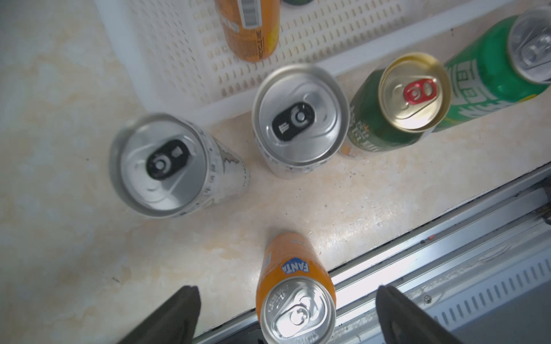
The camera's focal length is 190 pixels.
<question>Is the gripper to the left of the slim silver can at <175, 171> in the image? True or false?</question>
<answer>False</answer>
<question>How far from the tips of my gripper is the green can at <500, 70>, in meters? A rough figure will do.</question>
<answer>0.22 m</answer>
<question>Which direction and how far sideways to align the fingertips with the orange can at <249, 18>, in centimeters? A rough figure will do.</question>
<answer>3 cm left</answer>
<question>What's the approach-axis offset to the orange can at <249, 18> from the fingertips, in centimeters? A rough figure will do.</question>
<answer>16 cm</answer>
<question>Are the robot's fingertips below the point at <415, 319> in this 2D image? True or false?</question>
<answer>False</answer>
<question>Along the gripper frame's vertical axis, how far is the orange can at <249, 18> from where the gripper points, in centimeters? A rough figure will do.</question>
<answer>13 cm up</answer>
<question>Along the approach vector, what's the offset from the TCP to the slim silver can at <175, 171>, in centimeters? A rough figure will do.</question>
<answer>3 cm</answer>
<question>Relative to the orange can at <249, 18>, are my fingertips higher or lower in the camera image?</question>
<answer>Lower</answer>
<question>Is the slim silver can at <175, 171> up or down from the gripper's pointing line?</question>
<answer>Up</answer>
